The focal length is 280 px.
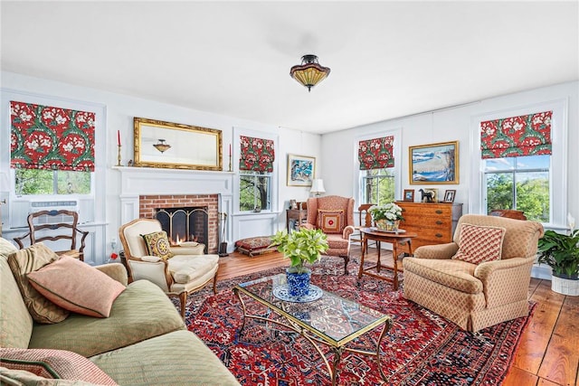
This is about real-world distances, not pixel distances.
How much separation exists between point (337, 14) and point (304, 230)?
1.71 meters

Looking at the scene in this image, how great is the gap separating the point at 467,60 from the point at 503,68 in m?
0.58

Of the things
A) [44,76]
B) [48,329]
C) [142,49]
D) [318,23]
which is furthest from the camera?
[44,76]

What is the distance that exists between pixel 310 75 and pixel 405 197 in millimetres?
3245

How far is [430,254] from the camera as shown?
2.91 meters

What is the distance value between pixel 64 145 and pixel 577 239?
20.4 feet

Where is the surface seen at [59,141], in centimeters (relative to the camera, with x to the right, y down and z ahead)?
(-294, -66, 353)

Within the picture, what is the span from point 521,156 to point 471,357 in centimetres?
331

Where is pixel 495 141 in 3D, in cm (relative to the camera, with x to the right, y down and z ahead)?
(305, -76, 410)

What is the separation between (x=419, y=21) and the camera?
2.25 metres

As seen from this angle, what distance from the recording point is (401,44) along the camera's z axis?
2.60 metres

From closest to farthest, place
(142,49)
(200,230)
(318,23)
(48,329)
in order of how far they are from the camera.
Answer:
1. (48,329)
2. (318,23)
3. (142,49)
4. (200,230)

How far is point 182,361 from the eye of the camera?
1.24m

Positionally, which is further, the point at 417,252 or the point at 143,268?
the point at 417,252

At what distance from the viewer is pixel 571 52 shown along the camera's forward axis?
2752 millimetres

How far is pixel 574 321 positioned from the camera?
248 centimetres

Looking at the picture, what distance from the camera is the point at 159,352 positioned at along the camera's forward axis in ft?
4.29

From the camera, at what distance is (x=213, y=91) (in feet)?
12.6

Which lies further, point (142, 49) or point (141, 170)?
point (141, 170)

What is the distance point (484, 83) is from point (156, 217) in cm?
502

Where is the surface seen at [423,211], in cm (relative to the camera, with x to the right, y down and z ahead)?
(214, 30, 441)

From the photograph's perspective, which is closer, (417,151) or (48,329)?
(48,329)

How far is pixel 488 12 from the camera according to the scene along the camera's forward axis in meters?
2.13
